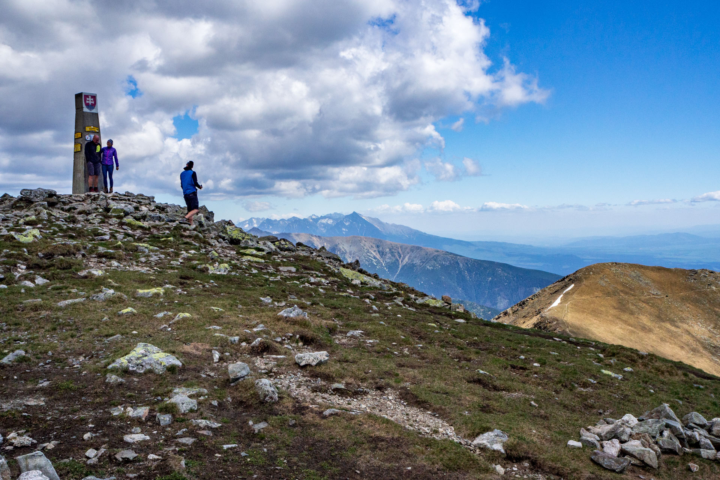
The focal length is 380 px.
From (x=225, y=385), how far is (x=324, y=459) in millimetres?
4559

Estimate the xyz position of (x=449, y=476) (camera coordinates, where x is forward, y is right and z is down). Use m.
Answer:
(9.04, 2.15, 5.71)

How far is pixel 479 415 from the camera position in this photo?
1249 centimetres

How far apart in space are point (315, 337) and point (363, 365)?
2.76m

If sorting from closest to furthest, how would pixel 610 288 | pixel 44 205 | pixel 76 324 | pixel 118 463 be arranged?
pixel 118 463 < pixel 76 324 < pixel 44 205 < pixel 610 288

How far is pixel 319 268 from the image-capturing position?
37.4 metres

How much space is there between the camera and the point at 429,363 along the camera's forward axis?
56.6 ft

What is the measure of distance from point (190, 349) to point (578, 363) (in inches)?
799

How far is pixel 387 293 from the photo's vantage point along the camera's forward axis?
114 feet

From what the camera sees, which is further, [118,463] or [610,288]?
[610,288]

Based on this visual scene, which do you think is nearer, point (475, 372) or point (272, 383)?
point (272, 383)

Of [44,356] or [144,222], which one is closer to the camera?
[44,356]

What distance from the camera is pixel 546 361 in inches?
800

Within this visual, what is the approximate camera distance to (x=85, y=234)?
2752 centimetres

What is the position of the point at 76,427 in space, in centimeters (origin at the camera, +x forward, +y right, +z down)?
(855, -647, 428)

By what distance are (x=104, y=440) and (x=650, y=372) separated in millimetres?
27111

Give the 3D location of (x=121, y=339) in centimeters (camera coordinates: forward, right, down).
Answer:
(1385, -881, 366)

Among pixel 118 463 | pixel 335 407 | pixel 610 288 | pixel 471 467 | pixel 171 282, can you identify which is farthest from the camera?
pixel 610 288

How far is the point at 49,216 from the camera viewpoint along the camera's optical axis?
1164 inches

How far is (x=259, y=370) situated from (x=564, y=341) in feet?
82.4

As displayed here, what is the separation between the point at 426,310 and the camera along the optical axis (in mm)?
31500

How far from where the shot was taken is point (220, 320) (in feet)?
56.6

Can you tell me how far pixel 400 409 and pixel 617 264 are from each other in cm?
7163
